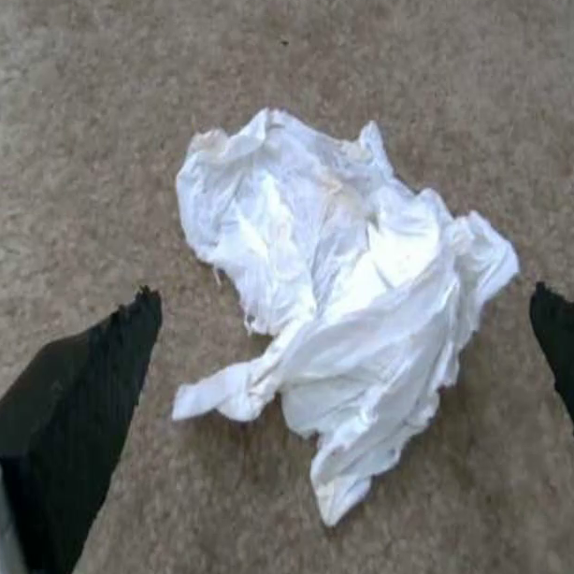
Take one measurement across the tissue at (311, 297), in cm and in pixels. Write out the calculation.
Physical size ≈ 10.4 cm
Opposite edges: (178, 204), (442, 388)
Apparent size = √((442 − 178)² + (388 − 204)²) = 322 px
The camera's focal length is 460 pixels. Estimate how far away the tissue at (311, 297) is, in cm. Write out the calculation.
Distance from the camera = focal length × physical size / apparent size = 460 × 10.4 / 322 = 14.9 cm
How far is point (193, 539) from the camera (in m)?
0.127
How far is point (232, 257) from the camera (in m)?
0.156
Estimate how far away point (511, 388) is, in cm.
16.4
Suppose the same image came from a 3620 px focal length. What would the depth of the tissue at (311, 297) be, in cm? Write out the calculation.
Distance from the camera = focal length × physical size / apparent size = 3620 × 10.4 / 322 = 116.9 cm
